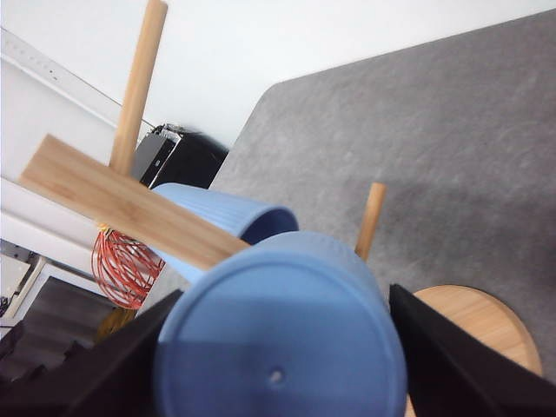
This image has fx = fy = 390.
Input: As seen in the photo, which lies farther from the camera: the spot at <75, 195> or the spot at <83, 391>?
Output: The spot at <75, 195>.
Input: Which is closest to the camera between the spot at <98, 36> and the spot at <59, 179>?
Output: The spot at <59, 179>.
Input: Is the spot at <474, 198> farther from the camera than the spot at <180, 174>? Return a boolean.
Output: False
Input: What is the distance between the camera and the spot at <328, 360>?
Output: 8.4 cm.
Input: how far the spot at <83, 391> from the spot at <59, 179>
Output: 11.9 cm.
